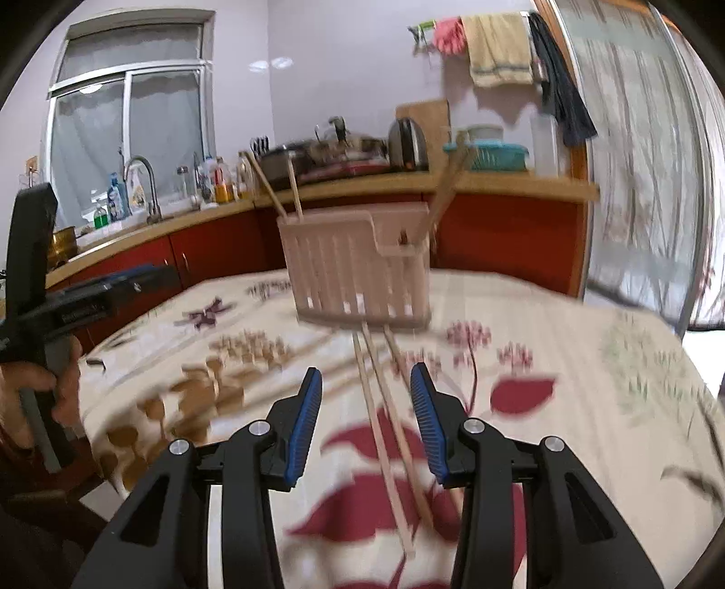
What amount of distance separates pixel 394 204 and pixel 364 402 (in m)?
0.543

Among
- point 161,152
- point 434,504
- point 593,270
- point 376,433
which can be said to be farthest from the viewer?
point 161,152

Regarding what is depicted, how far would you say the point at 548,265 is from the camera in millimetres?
491

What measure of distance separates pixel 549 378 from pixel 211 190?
152.6 centimetres

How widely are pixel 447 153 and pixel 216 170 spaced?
1.114m

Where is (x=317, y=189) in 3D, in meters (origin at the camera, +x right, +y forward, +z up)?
(-0.143, 0.767, 0.343)

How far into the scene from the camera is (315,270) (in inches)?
12.99

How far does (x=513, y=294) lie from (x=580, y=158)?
0.774 metres

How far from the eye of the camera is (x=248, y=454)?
0.065 m

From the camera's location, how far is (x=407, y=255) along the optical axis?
28.0 centimetres

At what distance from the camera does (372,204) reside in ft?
2.270

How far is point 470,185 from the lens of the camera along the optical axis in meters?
0.511

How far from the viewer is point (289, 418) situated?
8.5 cm

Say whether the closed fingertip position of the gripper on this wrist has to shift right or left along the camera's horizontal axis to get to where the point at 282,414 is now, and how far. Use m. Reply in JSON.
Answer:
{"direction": "left", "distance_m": 0.030}

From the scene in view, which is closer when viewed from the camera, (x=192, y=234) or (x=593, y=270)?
(x=192, y=234)

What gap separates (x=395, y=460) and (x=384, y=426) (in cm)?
3.5

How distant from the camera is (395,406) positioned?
0.736ft

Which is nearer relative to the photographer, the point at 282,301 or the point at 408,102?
the point at 282,301

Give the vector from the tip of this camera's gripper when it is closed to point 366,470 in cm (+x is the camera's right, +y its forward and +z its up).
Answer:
(-0.1, 3.9, -7.8)

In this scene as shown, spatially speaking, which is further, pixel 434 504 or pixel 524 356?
pixel 524 356

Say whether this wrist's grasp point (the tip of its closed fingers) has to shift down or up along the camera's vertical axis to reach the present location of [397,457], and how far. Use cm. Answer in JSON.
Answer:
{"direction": "down", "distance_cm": 7.2}

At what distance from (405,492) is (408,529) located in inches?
1.10

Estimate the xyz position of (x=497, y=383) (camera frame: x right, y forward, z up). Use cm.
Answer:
(12.3, 23.1, -7.2)

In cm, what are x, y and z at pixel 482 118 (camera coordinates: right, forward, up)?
(46.5, 84.8, 74.0)

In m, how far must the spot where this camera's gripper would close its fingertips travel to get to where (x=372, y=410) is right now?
0.107

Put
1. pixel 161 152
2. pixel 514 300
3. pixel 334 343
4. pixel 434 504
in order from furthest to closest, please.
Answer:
pixel 161 152
pixel 514 300
pixel 334 343
pixel 434 504

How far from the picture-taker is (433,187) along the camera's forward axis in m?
0.564
